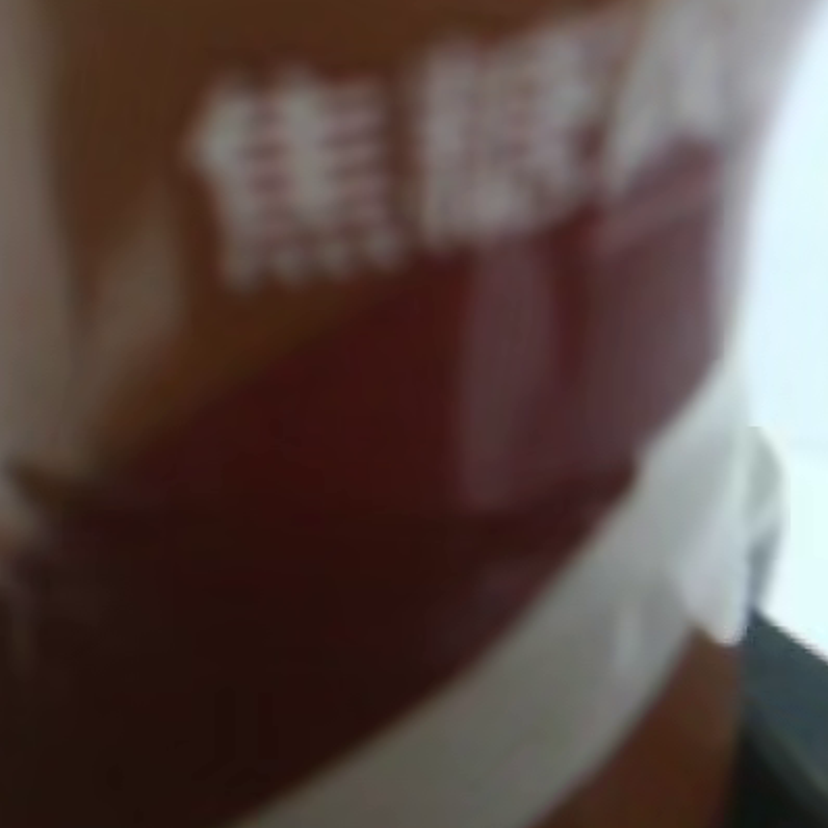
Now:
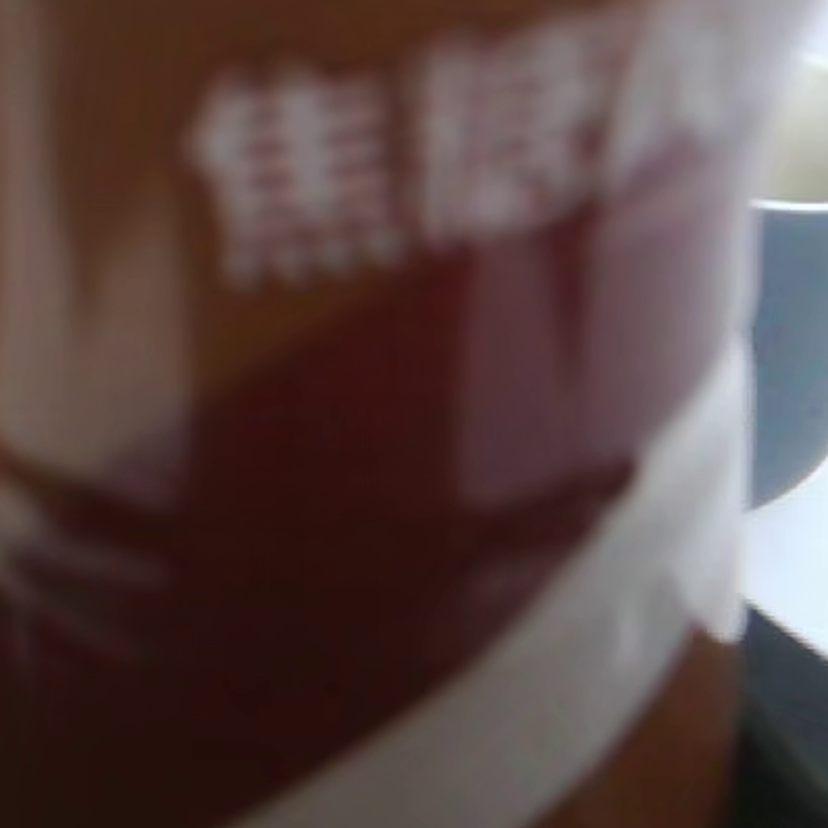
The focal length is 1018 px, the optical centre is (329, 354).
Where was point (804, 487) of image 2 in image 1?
hidden
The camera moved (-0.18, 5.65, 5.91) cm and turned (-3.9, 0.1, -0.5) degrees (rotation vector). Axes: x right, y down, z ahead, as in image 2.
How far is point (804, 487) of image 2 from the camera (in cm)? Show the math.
Same point in image 1: hidden, so can't triangulate
Estimated depth: about 23.7 cm
